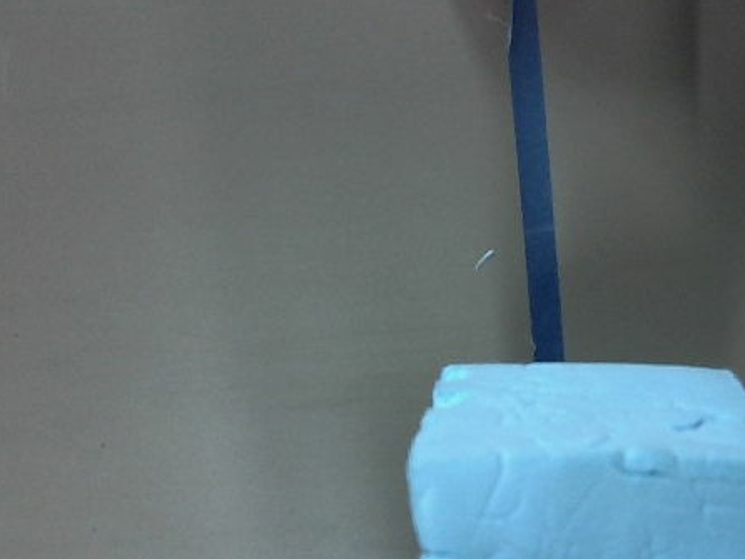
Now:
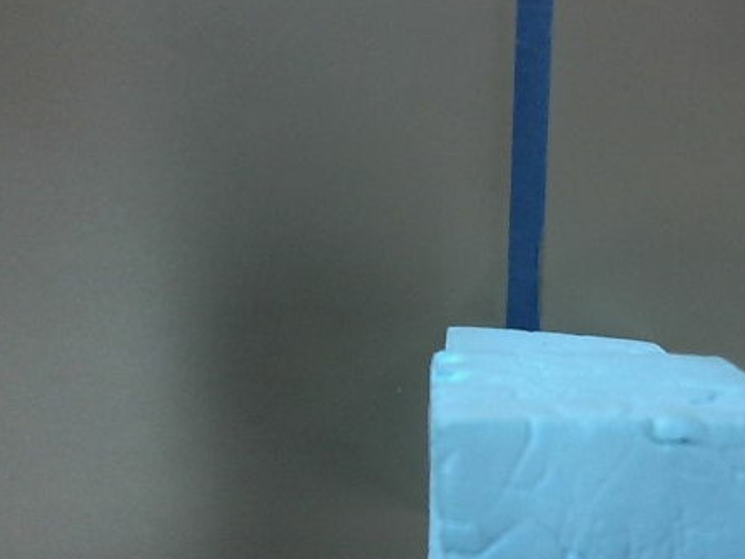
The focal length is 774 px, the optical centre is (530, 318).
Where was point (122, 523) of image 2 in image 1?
out of view
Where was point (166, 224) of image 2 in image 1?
out of view
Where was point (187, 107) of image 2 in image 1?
out of view
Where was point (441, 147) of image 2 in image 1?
out of view
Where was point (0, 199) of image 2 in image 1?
out of view
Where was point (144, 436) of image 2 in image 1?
out of view
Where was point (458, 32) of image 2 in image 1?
out of view
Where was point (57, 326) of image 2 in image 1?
out of view
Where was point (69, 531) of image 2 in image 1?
out of view
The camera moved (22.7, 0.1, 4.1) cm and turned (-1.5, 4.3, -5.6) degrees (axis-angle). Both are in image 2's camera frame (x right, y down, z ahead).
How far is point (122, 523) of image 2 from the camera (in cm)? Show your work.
In image 1: out of view, so can't triangulate
Depth by eye ≈ 22.4 cm
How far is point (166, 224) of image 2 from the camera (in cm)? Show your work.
In image 1: out of view, so can't triangulate
Depth by eye ≈ 21.2 cm
